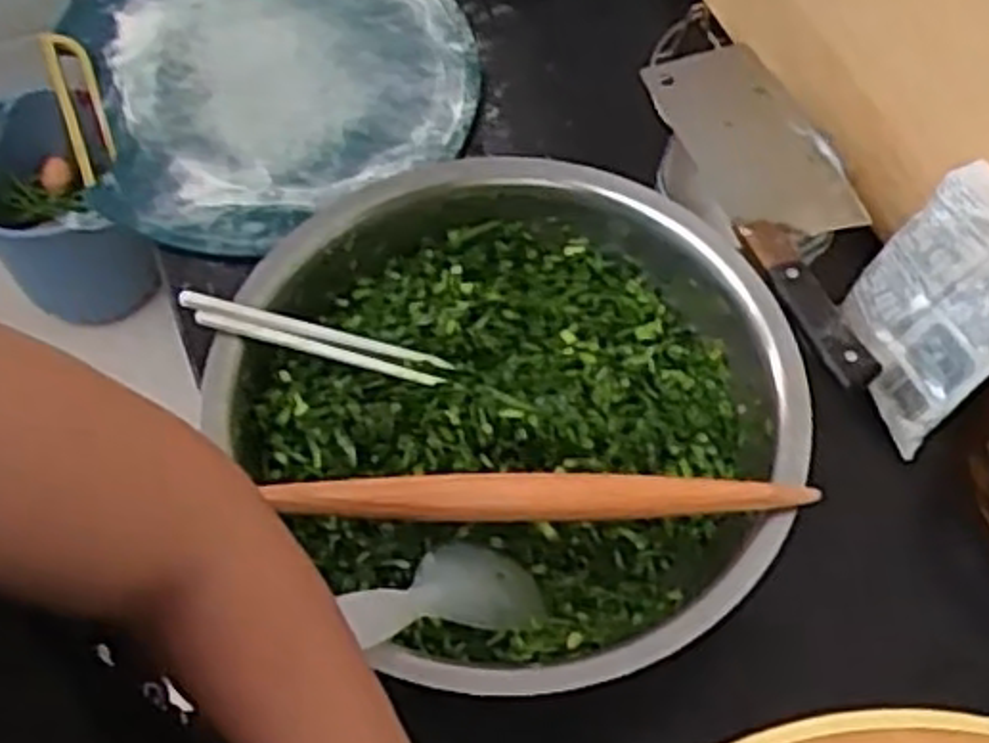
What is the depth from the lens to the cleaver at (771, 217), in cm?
76.1
